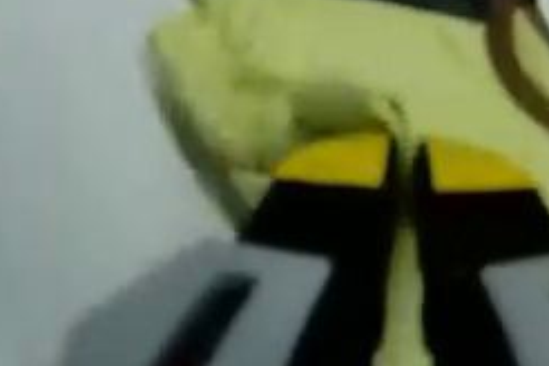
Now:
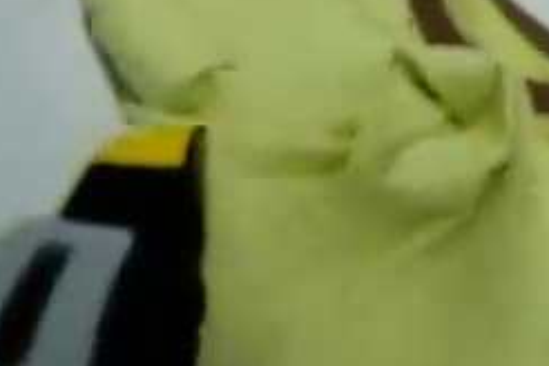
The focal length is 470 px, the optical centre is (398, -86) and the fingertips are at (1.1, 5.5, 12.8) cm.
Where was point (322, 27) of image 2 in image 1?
[419, 62]
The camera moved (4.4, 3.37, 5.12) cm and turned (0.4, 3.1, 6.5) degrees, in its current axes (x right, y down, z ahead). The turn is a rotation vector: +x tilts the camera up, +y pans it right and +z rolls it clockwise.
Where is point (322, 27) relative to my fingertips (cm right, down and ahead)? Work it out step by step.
Same point in image 1: (419, 62)
Lens distortion: small
With the camera's turn undone = (419, 62) rotated by (-0.4, -3.1, -6.5) degrees = (410, 63)
Parallax in x = 410 - 322 = 88 px
Pixels from centre = 410 - 398 = 12 px
Depth = (focal length * move right - pixels from centre * move ahead) / parallax = (470 * 4.4 - 12 * 5.12) / 88 = (2068 - 61.44) / 88 = 2006.56 / 88 = 22.8 cm
Right of the camera ~ -3.8 cm
Down from the camera ~ 5.7 cm
Offset = (right, down, depth) - fingertips = (-3.8, 5.7, 22.8) - (1.1, 5.5, 12.8) = (-4.9, 0.2, 10.0) cm
Would the fingertips close on that exact spot? no
